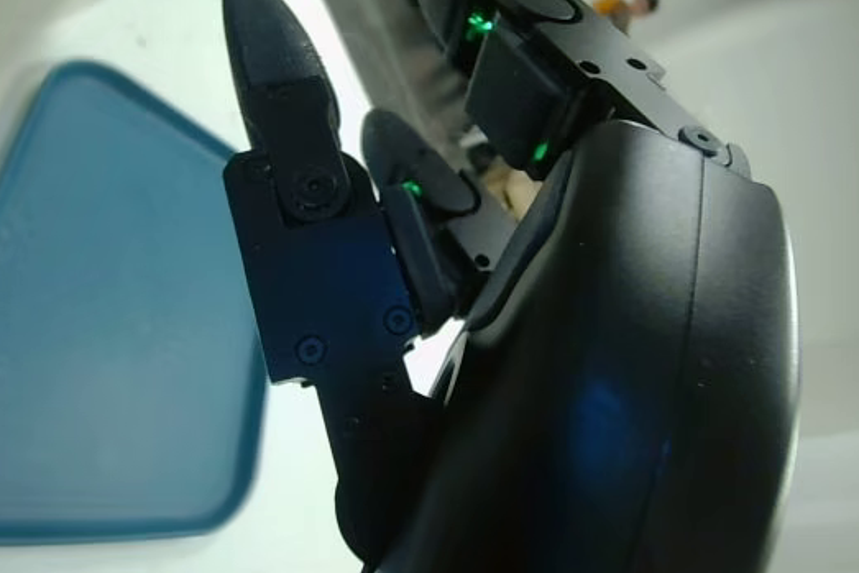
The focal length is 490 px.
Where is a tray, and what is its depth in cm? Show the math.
Location: (82, 389)
Edges: (101, 64), (101, 540)
Size in pixels = 540 - 64 = 476 px
Actual size ≈ 24.0 cm
Depth = focal length * actual size / size in pixels = 490 * 24.0 / 476 = 24.7 cm
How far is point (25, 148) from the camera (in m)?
0.229
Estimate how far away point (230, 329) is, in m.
0.309
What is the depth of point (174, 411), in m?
0.262
